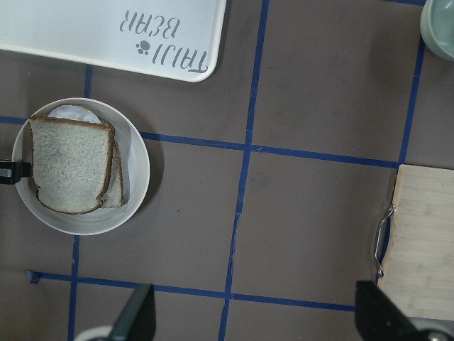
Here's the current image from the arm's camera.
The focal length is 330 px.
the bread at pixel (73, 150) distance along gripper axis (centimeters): 30.5
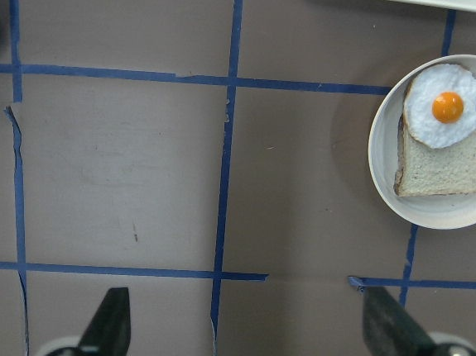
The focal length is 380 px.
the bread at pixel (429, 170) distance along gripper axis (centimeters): 28.6
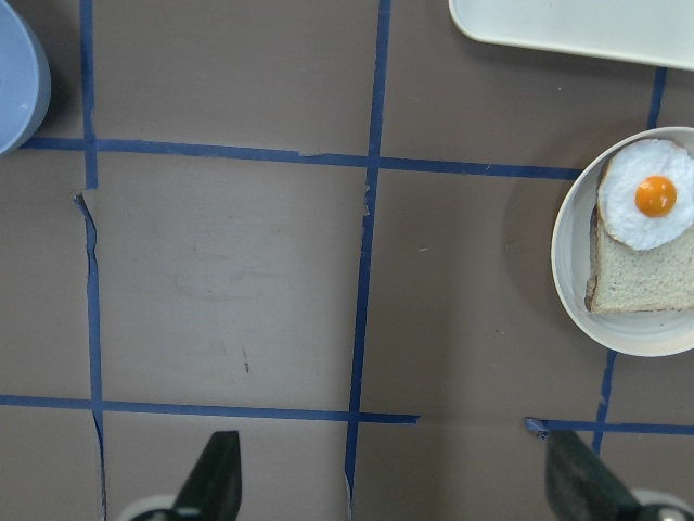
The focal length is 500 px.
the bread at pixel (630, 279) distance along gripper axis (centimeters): 28.6
